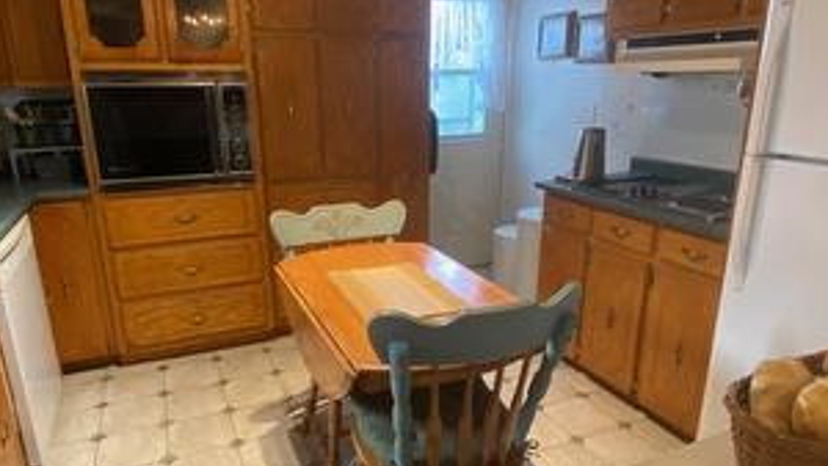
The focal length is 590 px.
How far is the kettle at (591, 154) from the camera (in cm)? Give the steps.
Opposite edges: (591, 125), (587, 183)
Real size ≈ 29.8 cm
Size in pixels = √((591 - 587)² + (183 - 125)²) = 58 px
Depth = focal length × real size / size in pixels = 590 × 29.8 / 58 = 303.1 cm
